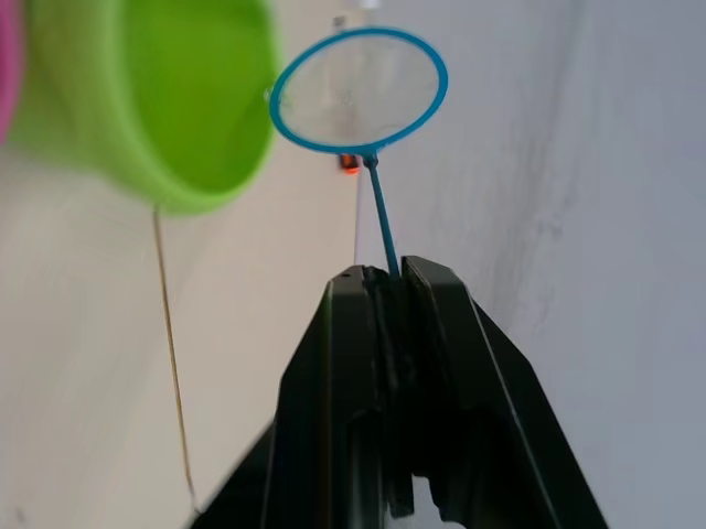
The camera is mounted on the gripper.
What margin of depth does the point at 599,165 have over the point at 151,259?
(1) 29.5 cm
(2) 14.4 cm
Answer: 1
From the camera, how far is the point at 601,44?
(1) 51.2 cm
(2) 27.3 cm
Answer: 1
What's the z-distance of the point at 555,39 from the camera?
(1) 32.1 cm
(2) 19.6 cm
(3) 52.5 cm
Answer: 3
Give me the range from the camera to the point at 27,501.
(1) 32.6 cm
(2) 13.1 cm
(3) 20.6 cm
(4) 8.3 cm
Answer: 3
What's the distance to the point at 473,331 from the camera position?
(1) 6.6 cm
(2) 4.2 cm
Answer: 1
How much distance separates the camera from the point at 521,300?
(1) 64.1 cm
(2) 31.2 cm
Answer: 1
